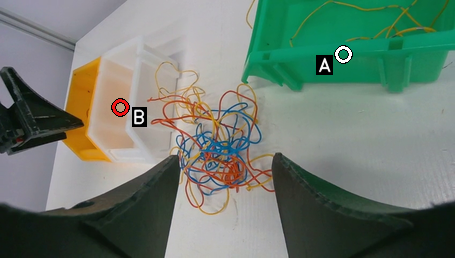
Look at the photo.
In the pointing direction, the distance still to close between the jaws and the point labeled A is six centimetres.
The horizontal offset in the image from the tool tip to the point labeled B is twenty-one centimetres to the left.
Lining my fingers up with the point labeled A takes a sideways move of eight centimetres to the right.
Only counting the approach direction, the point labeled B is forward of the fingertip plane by twenty-four centimetres.
